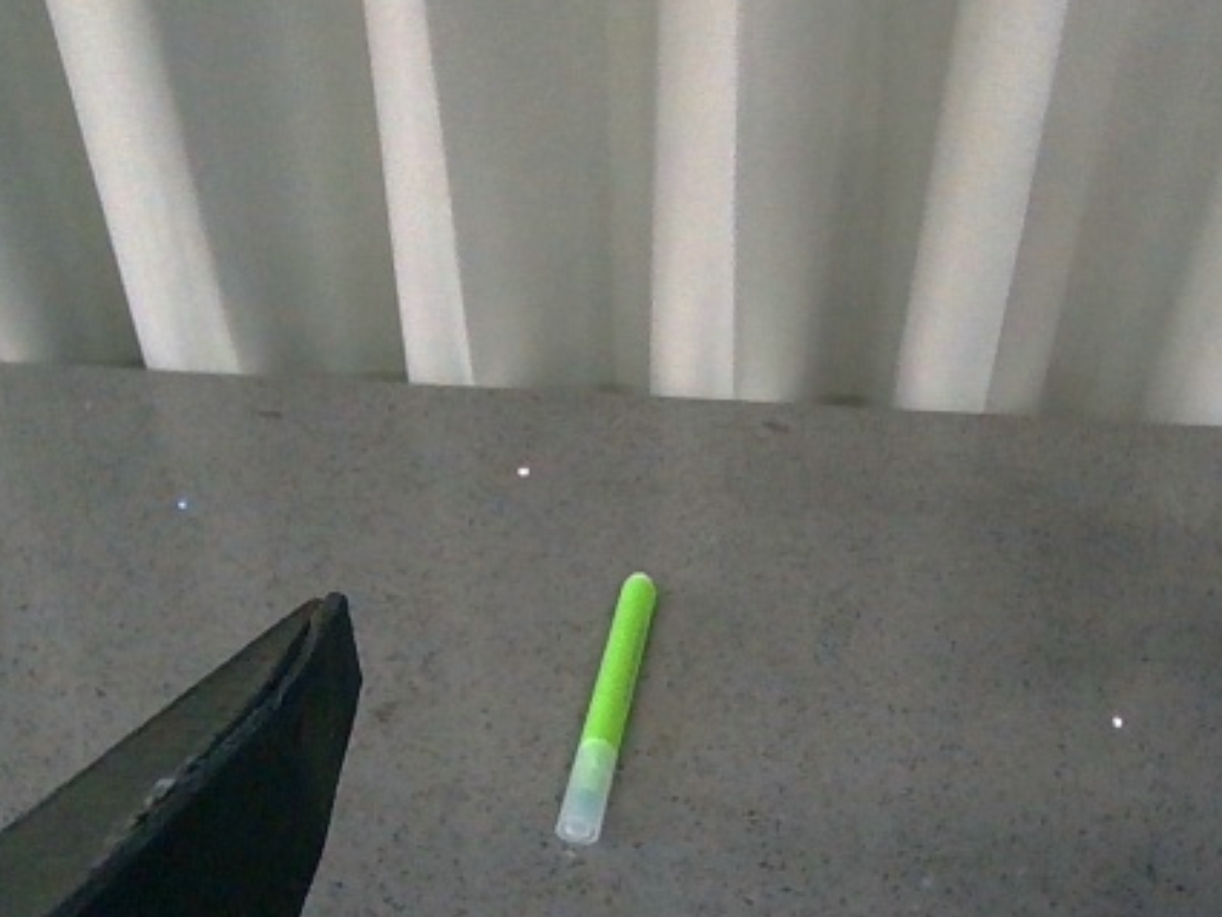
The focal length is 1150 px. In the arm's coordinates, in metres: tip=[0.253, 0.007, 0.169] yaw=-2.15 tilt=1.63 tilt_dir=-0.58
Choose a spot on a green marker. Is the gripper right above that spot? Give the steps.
Green marker: pixel (593, 774)
Where the gripper would land: below the image
Error right in the image ≈ -0.042 m
Error up in the image ≈ 0.241 m
Image right, in the arm's axes = (cos(yaw), sin(yaw)) = (cos(-2.15), sin(-2.15)) = (-0.547, -0.837)
Image up, in the arm's axes = (-sin(yaw), cos(yaw)) = (0.837, -0.547)
Move = error right × image right + error up × image up = -0.042 × (-0.547, -0.837) + 0.241 × (0.837, -0.547) = (0.225, -0.097) m
Goal = tip + move = (0.253, 0.007) + (0.225, -0.097) = (0.478, -0.090) m
Distance to move = √(0.225² + (-0.097)²) = 0.245 m
Lined up (within 0.02 m)? 0.245 ≥ 0.02, so no
